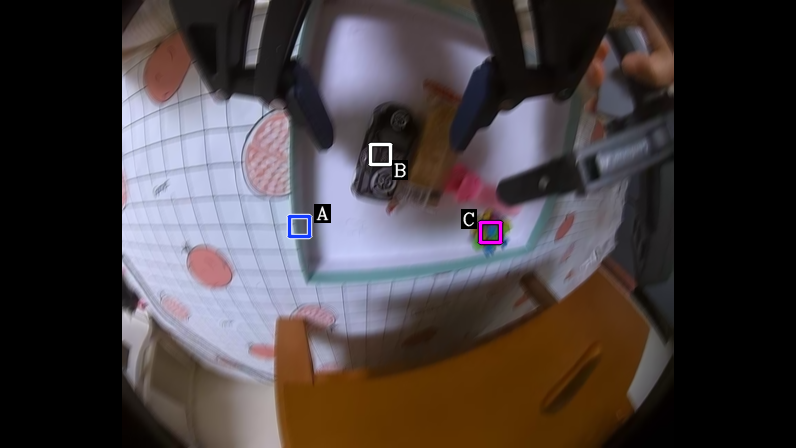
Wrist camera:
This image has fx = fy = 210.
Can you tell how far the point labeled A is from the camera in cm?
Its depth is about 15.5 centimeters.

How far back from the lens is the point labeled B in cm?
The camera is 13.8 centimeters from the point labeled B.

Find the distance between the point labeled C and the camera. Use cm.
I'd estimate 19.9 centimeters.

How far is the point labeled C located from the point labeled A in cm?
Straight line: 17.8 centimeters.

